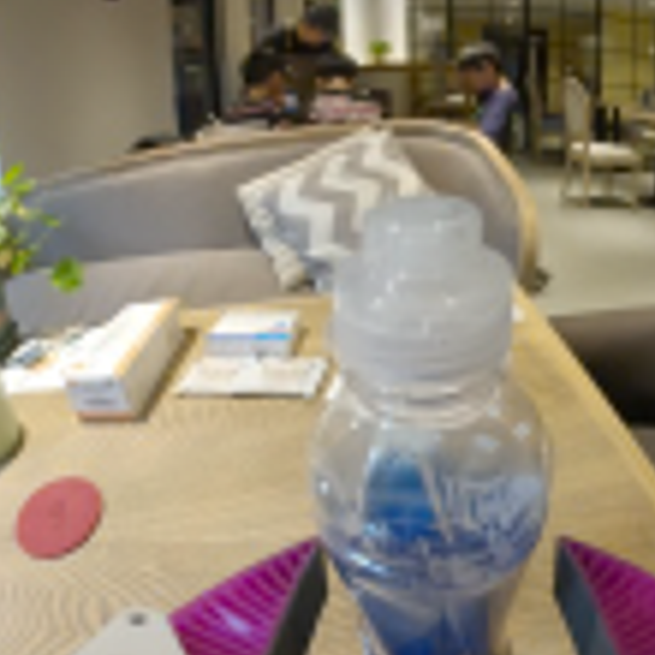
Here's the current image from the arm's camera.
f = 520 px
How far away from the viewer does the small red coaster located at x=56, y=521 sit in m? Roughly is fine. 0.4
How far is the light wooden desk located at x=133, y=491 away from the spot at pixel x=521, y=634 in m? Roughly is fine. 0.3
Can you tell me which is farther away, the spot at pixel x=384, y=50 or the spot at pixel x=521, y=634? spot at pixel x=384, y=50
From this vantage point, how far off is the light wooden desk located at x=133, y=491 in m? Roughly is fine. 0.4
